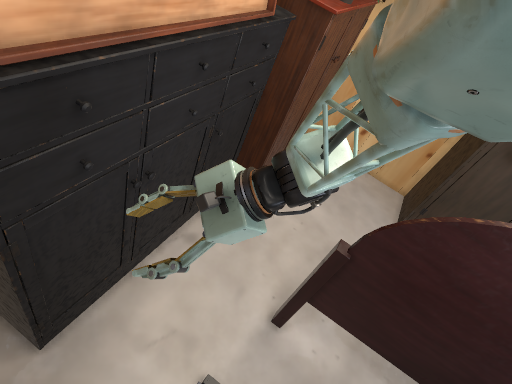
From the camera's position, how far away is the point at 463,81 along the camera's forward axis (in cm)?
11.6

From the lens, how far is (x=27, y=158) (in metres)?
0.68

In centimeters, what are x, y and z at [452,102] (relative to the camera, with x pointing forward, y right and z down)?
(13.6, 8.5, -3.9)

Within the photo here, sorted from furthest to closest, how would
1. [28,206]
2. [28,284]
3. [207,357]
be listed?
[207,357], [28,284], [28,206]

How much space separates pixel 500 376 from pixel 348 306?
0.56 metres

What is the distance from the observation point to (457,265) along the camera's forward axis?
1.00 metres

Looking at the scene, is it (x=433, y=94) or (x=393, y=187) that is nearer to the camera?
(x=433, y=94)

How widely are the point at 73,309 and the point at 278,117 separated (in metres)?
1.38

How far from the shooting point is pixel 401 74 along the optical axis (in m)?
0.14

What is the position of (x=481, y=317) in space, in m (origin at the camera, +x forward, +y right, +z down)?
(1.054, 0.761, 0.423)

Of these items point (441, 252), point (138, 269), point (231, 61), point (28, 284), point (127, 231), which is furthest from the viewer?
point (127, 231)

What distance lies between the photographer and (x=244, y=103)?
157.4 centimetres

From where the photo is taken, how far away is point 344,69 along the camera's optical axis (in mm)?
220

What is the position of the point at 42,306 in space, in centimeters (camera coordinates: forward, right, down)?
(106.8, -72.9, 39.1)

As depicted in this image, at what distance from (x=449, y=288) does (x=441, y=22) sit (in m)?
1.19

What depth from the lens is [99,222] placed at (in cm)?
108.1

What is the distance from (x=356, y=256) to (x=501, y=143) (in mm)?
1478

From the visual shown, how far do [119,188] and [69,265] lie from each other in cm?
32.0

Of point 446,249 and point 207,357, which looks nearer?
point 446,249

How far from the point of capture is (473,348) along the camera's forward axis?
1133mm

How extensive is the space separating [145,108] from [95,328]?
1.02m

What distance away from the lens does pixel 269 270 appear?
1874 mm

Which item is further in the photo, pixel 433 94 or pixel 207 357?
pixel 207 357
